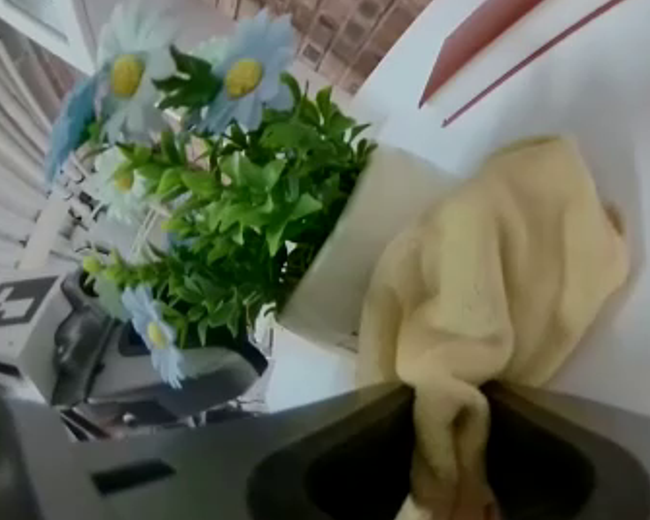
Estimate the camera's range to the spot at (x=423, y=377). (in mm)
around 95 mm

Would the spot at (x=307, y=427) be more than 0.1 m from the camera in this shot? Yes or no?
no

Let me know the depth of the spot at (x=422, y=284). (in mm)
around 109 mm

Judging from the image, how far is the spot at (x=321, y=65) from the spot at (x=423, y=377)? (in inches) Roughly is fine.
around 30 in

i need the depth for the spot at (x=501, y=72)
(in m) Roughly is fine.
around 0.19 m

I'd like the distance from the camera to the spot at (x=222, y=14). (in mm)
around 539 mm

